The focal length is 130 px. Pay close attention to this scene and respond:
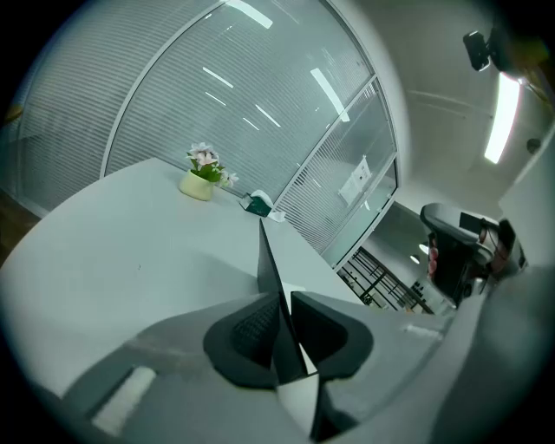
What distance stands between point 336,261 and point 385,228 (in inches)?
149.31

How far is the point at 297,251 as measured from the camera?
56.8cm

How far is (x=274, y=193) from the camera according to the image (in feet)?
2.924

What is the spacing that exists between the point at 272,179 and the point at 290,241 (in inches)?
17.05

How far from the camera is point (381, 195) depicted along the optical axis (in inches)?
66.44

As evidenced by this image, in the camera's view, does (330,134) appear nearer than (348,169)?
Yes

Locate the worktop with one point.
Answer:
(114, 251)

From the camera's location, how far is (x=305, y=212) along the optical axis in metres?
1.121

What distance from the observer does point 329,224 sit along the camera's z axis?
1374 mm

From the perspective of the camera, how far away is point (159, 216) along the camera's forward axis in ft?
0.758

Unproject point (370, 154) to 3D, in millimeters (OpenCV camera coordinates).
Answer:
(931, -702, 1093)

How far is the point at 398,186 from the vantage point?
1774 millimetres

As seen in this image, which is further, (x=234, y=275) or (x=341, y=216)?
(x=341, y=216)

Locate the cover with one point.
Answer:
[270, 270]

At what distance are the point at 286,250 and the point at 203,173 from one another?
0.419m

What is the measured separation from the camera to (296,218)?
3.622 feet

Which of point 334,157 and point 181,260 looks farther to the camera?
point 334,157

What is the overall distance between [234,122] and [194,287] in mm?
728

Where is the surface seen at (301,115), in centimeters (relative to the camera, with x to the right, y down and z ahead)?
(13.0, -65.4, 65.9)
